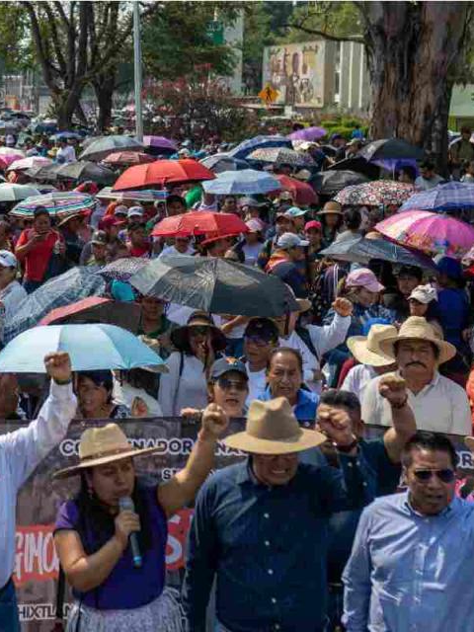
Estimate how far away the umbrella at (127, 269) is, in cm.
948.4
